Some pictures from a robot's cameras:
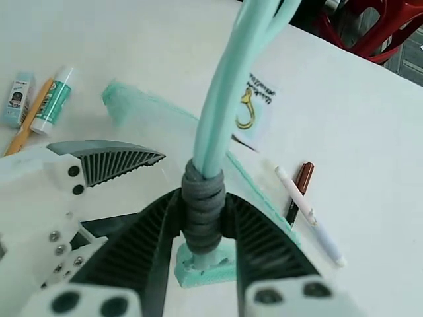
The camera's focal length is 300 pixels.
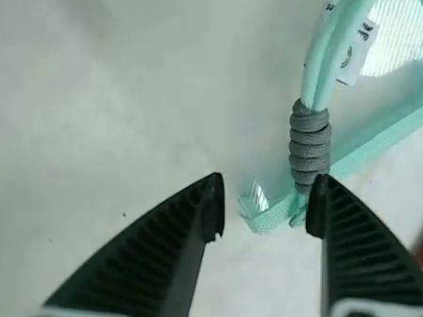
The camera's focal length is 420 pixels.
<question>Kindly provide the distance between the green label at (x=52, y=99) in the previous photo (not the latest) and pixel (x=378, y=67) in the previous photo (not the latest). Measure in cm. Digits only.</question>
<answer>44.3</answer>
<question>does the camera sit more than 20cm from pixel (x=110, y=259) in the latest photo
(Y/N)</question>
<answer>N</answer>
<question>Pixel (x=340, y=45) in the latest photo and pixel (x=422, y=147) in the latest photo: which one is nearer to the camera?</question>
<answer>pixel (x=340, y=45) in the latest photo</answer>
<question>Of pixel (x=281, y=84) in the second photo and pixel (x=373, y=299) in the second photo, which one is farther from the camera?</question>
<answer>pixel (x=281, y=84) in the second photo</answer>
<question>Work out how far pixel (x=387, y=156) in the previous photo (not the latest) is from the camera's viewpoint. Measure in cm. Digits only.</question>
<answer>41.6</answer>
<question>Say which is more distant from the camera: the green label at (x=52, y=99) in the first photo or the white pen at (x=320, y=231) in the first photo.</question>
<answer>white pen</answer>
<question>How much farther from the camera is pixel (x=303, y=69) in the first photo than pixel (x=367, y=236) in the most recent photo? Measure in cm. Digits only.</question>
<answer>31.6</answer>
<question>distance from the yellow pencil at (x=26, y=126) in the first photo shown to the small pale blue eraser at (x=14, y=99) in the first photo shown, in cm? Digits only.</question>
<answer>3.0</answer>
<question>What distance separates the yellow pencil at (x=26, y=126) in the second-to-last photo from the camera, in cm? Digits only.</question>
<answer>30.4</answer>
